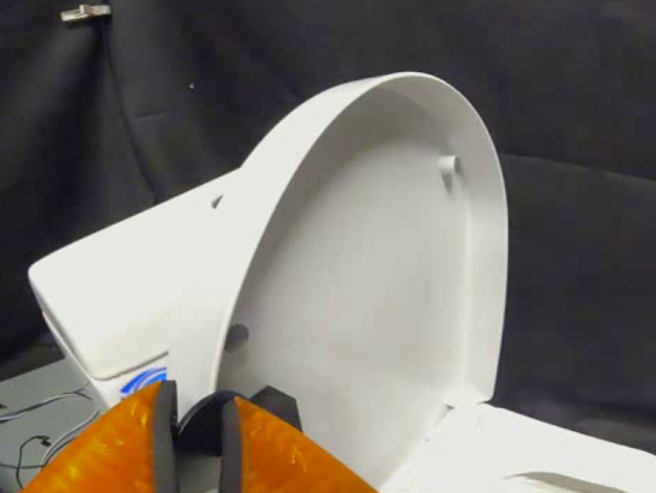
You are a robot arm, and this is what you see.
### Locate the white tank and estimate the distance from the camera (millimeters).
(109, 294), 218 mm

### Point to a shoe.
shoe not visible

